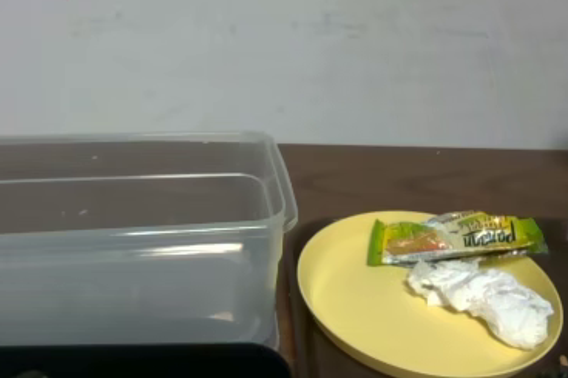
Input: Give the depth of the plate at (423, 343) relative to the camera. Tell me briefly.
Output: In camera coordinates, the plate at (423, 343) has a depth of 33.1 centimetres.
Input: Whats the length of the green-and-yellow wrapper at (462, 233)
Tell me briefly.
Output: The physical length of the green-and-yellow wrapper at (462, 233) comes to roughly 13.3 centimetres.
